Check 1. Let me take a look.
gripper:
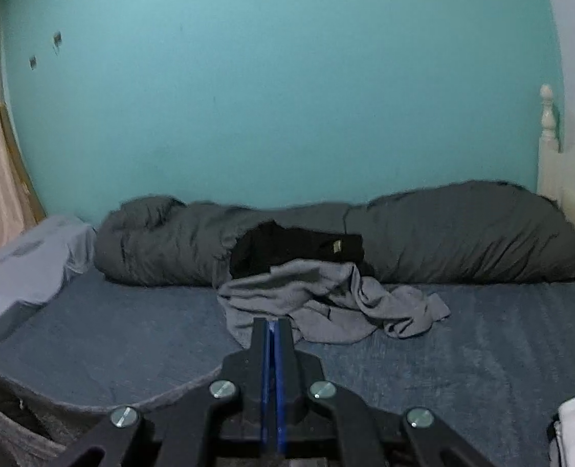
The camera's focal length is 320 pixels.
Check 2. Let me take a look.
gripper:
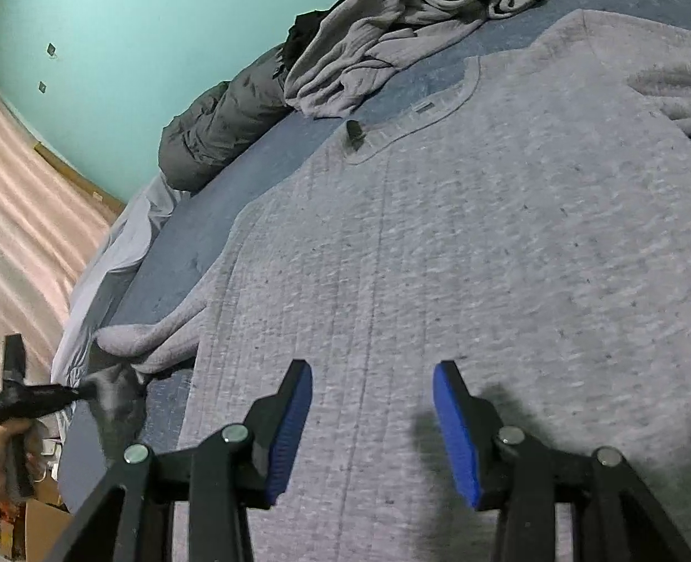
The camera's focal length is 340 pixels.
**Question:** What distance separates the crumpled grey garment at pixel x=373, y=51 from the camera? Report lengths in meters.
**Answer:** approx. 0.54 meters

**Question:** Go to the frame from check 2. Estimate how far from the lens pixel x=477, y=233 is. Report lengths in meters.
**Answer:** approx. 0.20 meters

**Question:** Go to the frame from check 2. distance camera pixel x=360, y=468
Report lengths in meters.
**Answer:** approx. 0.17 meters

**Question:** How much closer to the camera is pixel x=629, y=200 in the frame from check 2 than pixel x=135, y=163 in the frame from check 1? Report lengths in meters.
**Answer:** 1.23 meters

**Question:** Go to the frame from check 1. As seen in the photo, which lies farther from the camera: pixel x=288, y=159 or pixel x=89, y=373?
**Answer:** pixel x=288, y=159

